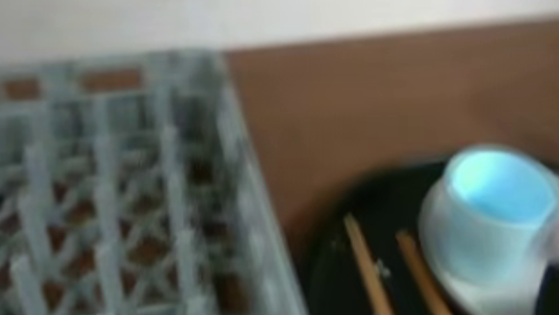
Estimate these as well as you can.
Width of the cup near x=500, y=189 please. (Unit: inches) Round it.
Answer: Approximately 3 inches.
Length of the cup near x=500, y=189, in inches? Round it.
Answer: Approximately 4 inches.
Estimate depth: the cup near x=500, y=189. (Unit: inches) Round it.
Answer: Approximately 18 inches.
